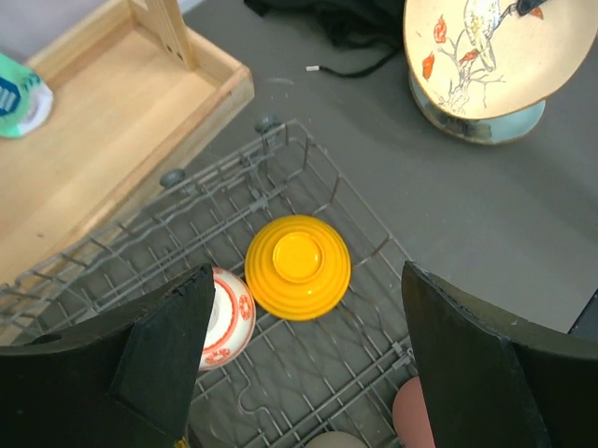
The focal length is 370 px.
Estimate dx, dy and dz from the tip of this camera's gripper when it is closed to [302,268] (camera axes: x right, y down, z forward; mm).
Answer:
(-3, 28, 243)

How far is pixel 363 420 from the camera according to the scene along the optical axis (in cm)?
39.4

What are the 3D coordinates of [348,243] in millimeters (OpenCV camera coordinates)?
(56, 23, 461)

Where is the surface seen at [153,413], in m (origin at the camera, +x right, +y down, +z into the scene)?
(-0.039, 0.048, 0.093)

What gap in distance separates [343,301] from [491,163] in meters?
0.286

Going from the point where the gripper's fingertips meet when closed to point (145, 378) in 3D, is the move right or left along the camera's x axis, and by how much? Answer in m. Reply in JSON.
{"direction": "left", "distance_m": 0.040}

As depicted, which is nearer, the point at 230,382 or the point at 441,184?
the point at 230,382

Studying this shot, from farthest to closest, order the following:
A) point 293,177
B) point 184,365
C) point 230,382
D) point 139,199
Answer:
point 293,177
point 139,199
point 230,382
point 184,365

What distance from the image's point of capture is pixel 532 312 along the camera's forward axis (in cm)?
44.3

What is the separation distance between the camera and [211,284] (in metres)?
0.147

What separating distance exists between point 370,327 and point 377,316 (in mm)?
15

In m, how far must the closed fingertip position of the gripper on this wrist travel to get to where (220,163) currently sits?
0.272

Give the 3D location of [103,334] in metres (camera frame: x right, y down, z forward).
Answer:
(-0.043, 0.024, 0.077)

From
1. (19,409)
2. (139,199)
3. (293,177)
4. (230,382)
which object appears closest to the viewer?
(19,409)

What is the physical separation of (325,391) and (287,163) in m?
0.286

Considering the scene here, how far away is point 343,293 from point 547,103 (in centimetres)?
43.0

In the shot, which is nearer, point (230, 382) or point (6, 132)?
point (230, 382)

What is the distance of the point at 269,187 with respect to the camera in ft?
1.579

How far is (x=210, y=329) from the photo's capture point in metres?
0.362

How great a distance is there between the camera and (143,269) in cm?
44.0

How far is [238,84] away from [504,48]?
0.318 m

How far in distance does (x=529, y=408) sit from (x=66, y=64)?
62.5cm

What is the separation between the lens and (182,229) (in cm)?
45.8

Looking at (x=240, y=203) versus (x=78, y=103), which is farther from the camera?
(x=78, y=103)

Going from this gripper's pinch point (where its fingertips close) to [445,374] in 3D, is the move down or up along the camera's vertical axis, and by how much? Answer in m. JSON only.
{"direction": "down", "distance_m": 0.022}

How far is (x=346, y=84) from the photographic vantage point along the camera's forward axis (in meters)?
0.539

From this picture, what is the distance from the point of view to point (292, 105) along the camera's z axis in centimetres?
52.4
